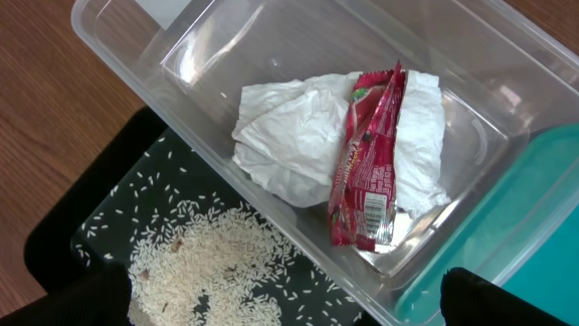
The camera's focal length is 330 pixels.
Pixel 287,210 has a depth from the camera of 24.9 cm.
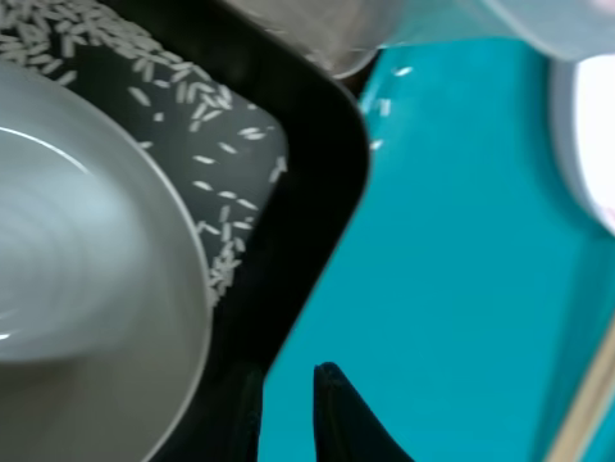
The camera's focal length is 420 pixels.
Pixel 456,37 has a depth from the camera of 16.6 cm.
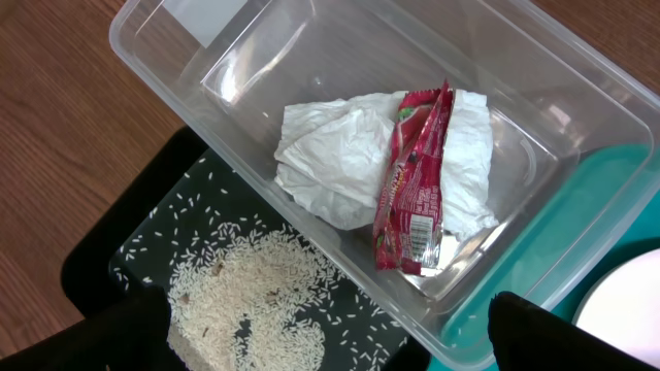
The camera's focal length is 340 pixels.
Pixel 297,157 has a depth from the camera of 23.1 cm.
